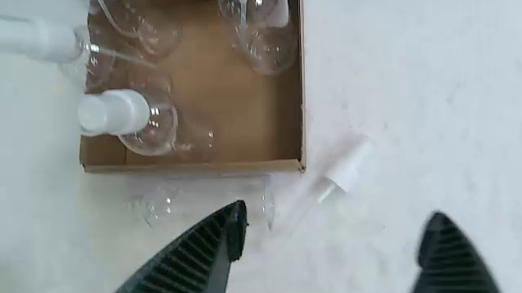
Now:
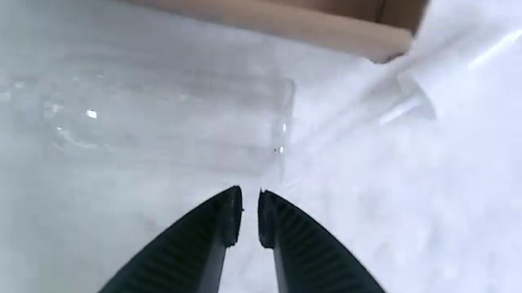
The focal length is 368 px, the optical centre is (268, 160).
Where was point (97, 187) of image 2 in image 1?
hidden
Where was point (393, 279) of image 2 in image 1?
[355, 289]
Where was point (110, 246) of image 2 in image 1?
out of view
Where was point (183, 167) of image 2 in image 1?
hidden
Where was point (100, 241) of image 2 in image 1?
out of view
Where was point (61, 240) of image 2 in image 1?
out of view
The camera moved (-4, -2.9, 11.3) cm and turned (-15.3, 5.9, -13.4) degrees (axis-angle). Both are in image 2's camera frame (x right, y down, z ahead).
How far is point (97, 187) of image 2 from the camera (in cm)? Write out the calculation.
Same point in image 1: hidden, so can't triangulate
Depth ≈ 17.8 cm
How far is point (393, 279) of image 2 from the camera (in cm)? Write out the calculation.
Same point in image 1: (355, 289)
Lens distortion: small
Without the rotation = (355, 289) rotated by (15.3, -5.9, 13.4) degrees = (293, 196)
Shift in x = 293 - 393 = -100 px
Pixels from centre = 293 - 268 = 25 px
Depth = (focal length × move right - pixels from centre × move ahead) / shift = (368 × (-4) - 25 × 11.3) / (-100) = (-1472 - 282.5) / (-100) = -1754.5 / (-100) = 17.5 cm
